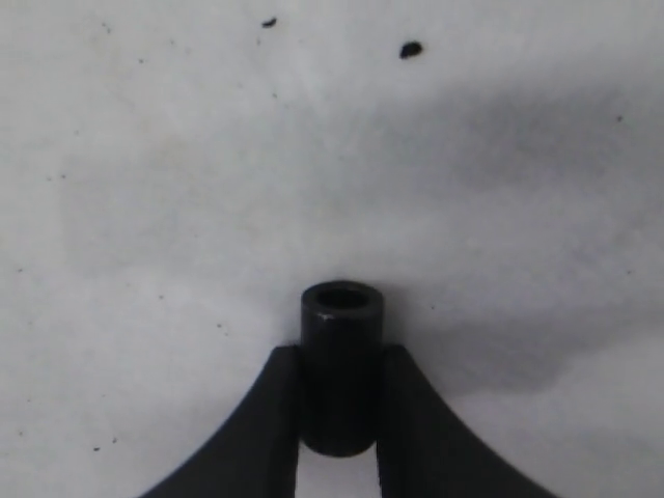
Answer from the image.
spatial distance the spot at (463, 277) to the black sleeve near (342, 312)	1.3 inches.
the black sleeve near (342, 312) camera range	3.9 inches.
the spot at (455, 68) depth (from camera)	4.0 inches.
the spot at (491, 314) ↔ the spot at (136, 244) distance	3.3 inches.
